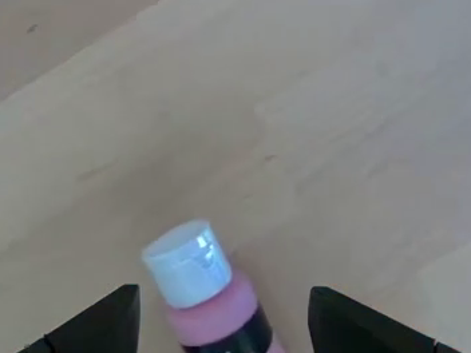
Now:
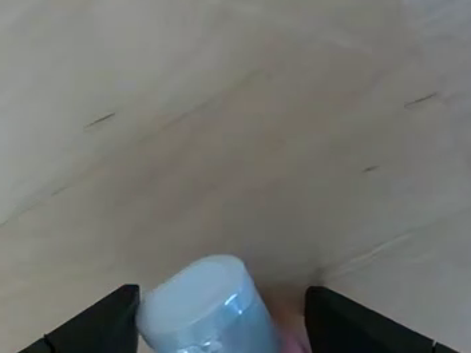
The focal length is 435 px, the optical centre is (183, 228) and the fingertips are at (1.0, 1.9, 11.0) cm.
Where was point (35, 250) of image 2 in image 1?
[36, 266]
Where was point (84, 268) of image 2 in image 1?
[78, 278]
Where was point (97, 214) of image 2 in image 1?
[85, 237]
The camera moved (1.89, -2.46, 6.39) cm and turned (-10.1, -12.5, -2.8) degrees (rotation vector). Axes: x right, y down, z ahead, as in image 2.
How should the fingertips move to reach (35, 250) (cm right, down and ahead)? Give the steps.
Same point in image 1: (36, 266)
Lens distortion: small
Corrected for the turn = (36, 266) rotated by (10.1, 12.5, 2.8) degrees = (136, 184)
Shift in x = 136 - 35 = 101 px
Pixels from centre = 136 - 183 = -47 px
Depth = (focal length * move right - pixels from centre * move ahead) / shift = (435 * 1.89 - (-47) * 6.39) / 101 = (822.15 - (-300.33)) / 101 = 1122.48 / 101 = 11.1 cm
Right of the camera = (x - centre x) * depth / focal length = (35 - 183) * 11.1 / 435 = -3.8 cm
Down from the camera = (y - centre y) * depth / focal length = (250 - 228) * 11.1 / 435 = 0.6 cm
From the fingertips = (right, down, depth) - fingertips = (-3.8, 0.6, 11.1) - (1.0, 1.9, 11.0) = (-4.8, -1.3, 0.1) cm
Would the fingertips close on that exact spot? maybe
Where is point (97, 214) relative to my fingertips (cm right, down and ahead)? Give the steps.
Same point in image 1: (85, 237)
Lens distortion: small
Corrected for the turn = (85, 237) rotated by (10.1, 12.5, 2.8) degrees = (183, 158)
Shift in x = 183 - 97 = 86 px
Pixels from centre = 183 - 183 = 0 px
Depth = (focal length * move right - pixels from centre * move ahead) / shift = (435 * 1.89 - 0 * 6.39) / 86 = (822.15 - 0) / 86 = 822.15 / 86 = 9.6 cm
Right of the camera = (x - centre x) * depth / focal length = (97 - 183) * 9.6 / 435 = -1.9 cm
Down from the camera = (y - centre y) * depth / focal length = (214 - 228) * 9.6 / 435 = -0.3 cm
From the fingertips = (right, down, depth) - fingertips = (-1.9, -0.3, 9.6) - (1.0, 1.9, 11.0) = (-2.9, -2.2, -1.4) cm
Would the fingertips close on that exact spot? no
